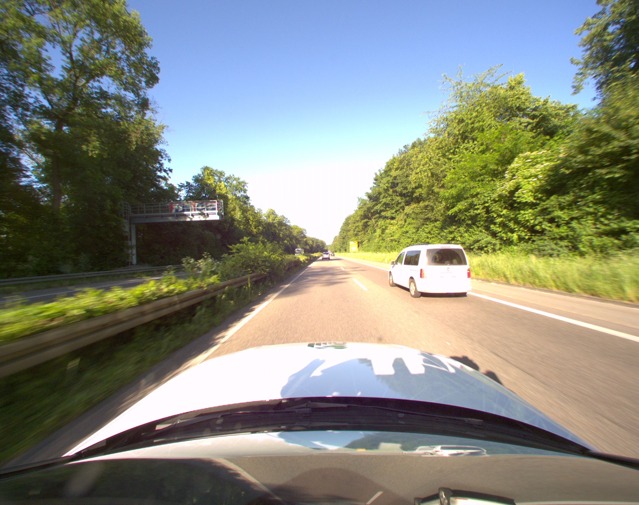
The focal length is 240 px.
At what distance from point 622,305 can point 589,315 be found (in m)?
2.20

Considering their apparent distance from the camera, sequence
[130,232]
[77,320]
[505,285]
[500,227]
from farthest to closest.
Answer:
[130,232] → [500,227] → [505,285] → [77,320]

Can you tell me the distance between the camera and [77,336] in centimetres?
282

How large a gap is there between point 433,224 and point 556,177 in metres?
13.9

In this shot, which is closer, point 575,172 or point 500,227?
point 575,172

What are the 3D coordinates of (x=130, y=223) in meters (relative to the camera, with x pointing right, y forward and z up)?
(-18.95, 23.37, 2.65)

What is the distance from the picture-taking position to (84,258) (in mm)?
18979

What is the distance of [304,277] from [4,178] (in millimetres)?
21365

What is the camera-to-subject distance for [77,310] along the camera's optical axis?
2812 millimetres

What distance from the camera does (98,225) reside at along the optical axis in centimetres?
2048

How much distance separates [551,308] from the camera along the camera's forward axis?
20.7ft

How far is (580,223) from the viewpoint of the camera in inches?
434

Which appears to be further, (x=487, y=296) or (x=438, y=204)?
(x=438, y=204)

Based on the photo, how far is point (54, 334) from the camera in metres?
2.51

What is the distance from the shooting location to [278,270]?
1248 cm

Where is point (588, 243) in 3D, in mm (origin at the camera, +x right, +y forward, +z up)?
(11751, 10621, 324)

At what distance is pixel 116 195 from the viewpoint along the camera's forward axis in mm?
22103

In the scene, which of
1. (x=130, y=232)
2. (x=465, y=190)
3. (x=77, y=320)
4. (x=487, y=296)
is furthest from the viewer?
(x=130, y=232)

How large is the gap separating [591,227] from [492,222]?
626 cm

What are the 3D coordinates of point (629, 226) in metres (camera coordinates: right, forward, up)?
(11.63, 9.11, 0.91)

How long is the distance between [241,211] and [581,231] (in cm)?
7072

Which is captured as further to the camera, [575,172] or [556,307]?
[575,172]

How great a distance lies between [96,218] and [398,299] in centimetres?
2630
